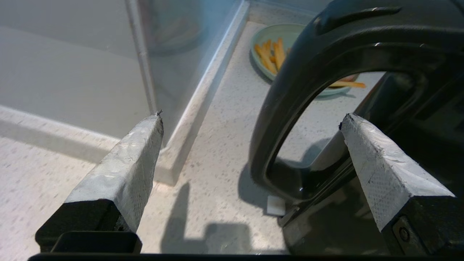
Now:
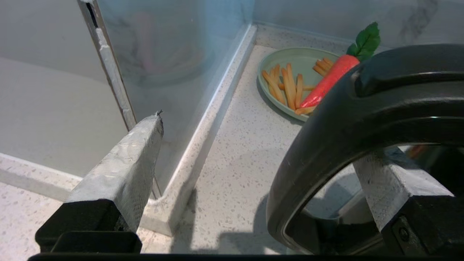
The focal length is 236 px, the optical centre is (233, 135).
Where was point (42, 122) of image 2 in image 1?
[59, 70]
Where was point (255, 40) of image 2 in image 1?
[248, 16]
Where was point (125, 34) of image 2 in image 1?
out of view
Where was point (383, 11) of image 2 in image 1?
out of view
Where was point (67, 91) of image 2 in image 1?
[90, 35]
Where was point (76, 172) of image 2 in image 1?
[85, 125]
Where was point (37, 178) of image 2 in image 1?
[48, 132]
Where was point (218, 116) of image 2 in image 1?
[213, 83]
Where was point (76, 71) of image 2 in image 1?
[101, 14]
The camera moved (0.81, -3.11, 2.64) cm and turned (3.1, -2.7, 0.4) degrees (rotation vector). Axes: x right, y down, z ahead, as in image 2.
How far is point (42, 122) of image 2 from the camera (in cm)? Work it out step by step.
Same point in image 1: (59, 70)
Lens distortion: small
Without the rotation = (59, 70) rotated by (-3.1, 2.7, -0.4) degrees = (77, 87)
Parallax in x = 77 - 42 = 35 px
Pixels from centre = 77 - 233 = -156 px
Depth = (focal length × move right - pixels from centre × move ahead) / parallax = (236 × 0.81 - (-156) × 2.64) / 35 = (191.16 - (-411.84)) / 35 = 603 / 35 = 17.2 cm
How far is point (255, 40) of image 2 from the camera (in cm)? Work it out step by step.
Same point in image 1: (248, 16)
Lens distortion: small
Without the rotation = (248, 16) rotated by (-3.1, 2.7, -0.4) degrees = (258, 31)
Parallax in y = 31 - 40 = -9 px, too small to triangulate
Depth ≈ 48.3 cm
